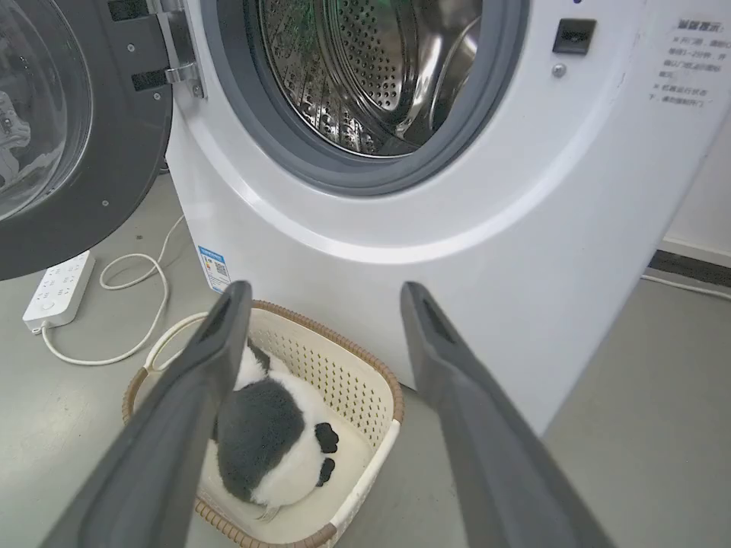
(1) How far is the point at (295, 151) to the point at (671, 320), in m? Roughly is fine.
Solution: 0.74 m.
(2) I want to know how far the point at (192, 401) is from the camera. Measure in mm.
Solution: 72 mm.
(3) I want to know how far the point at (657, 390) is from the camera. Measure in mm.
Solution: 628 mm.
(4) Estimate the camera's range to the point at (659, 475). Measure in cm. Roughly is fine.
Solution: 53 cm.
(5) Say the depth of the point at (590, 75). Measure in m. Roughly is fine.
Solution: 0.28 m.
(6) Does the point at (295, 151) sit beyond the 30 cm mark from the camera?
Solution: Yes.
